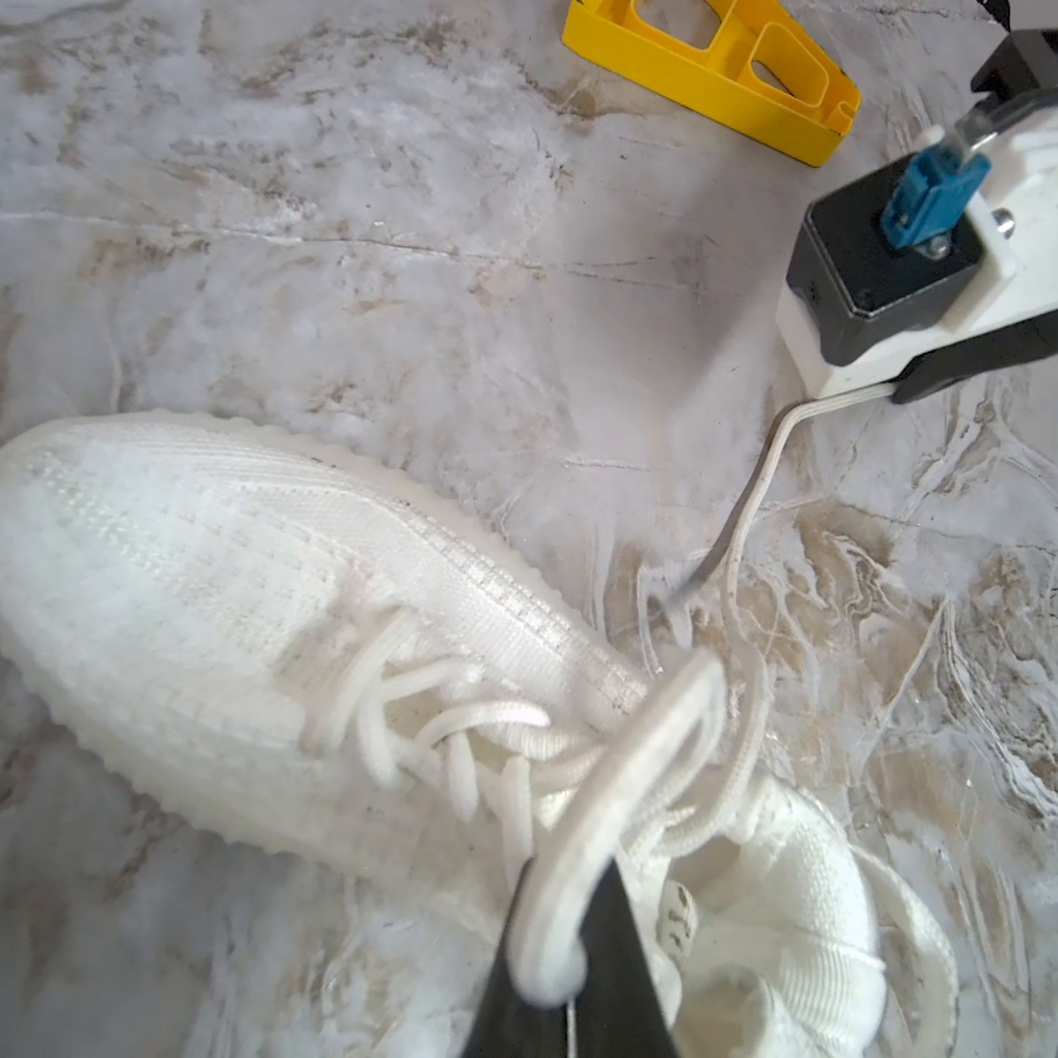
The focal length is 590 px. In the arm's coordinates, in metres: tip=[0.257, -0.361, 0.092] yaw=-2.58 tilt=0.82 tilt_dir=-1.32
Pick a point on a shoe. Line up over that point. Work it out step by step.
Shoe: at (307, 655)
Going straight down, the gripper lands at: (483, 830)
Gap right in the picture: about -0.047 m
Gap up in the picture: about 0.038 m
Picture right, in the arm's axes = (cos(yaw), sin(yaw)) = (cos(-2.58), sin(-2.58)) = (-0.846, -0.533)
Picture up, in the arm's axes = (-sin(yaw), cos(yaw)) = (0.533, -0.846)
Move = gap right * picture right + gap up * picture up = -0.047 * (-0.846, -0.533) + 0.038 * (0.533, -0.846) = (0.060, -0.007) m
Target = tip + move = (0.257, -0.361) + (0.060, -0.007) = (0.317, -0.368) m
Distance to move = sqrt(0.060^2 + (-0.007)^2) = 0.060 m
Lined up already (within 0.02 m)? 0.060 >= 0.02, so no
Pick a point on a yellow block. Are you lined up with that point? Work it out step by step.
Yellow block: at (800, 119)
Going straight down, the gripper lands at: (483, 830)
Gap right in the picture: about 0.124 m
Gap up in the picture: about 0.265 m
Picture right, in the arm's axes = (cos(yaw), sin(yaw)) = (cos(-2.58), sin(-2.58)) = (-0.846, -0.533)
Picture up, in the arm's axes = (-sin(yaw), cos(yaw)) = (0.533, -0.846)
Move = gap right * picture right + gap up * picture up = 0.124 * (-0.846, -0.533) + 0.265 * (0.533, -0.846) = (0.036, -0.290) m
Target = tip + move = (0.257, -0.361) + (0.036, -0.290) = (0.293, -0.651) m
Distance to move = sqrt(0.036^2 + (-0.290)^2) = 0.292 m
Lined up (within 0.02 m)? 0.292 >= 0.02, so no
